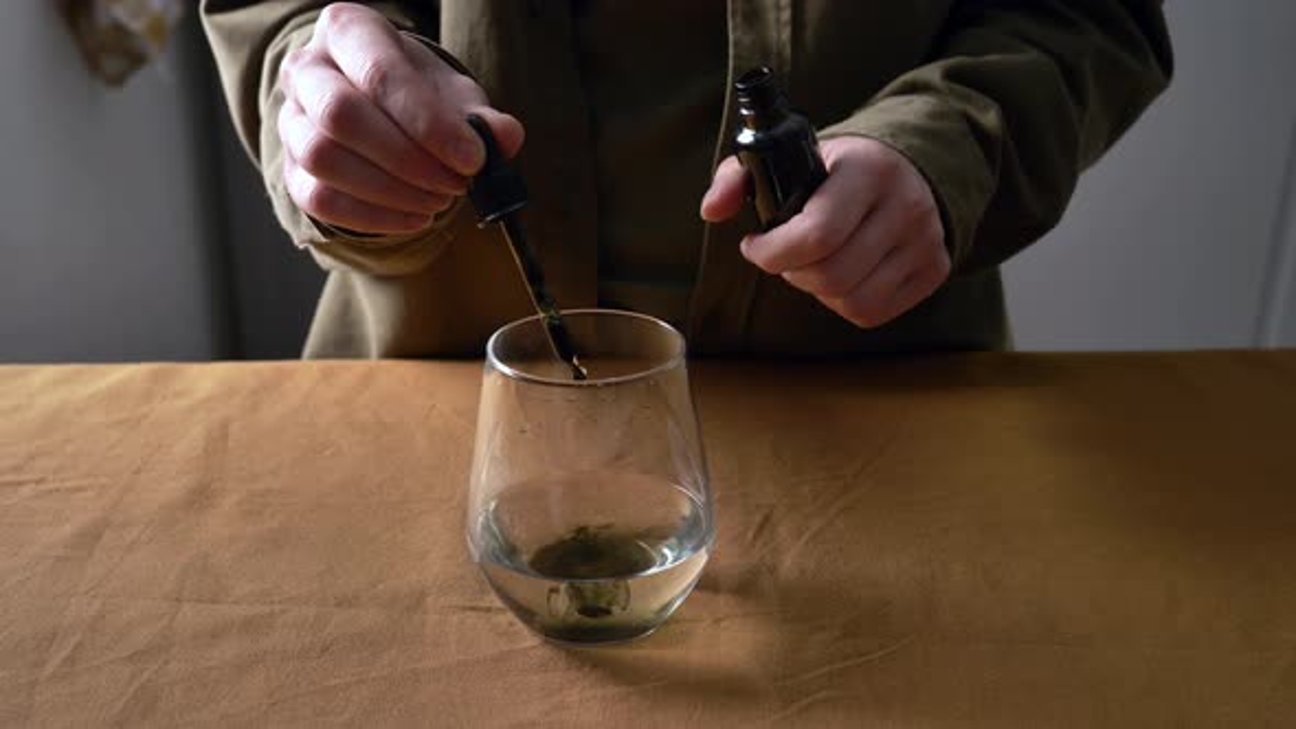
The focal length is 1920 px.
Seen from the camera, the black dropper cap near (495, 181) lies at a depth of 72.0 cm.
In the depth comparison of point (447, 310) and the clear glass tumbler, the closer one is the clear glass tumbler.
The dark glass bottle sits 72.3 cm from the camera.
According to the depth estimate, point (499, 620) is 68.5 cm from the camera.
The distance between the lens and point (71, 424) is 82.0 cm.
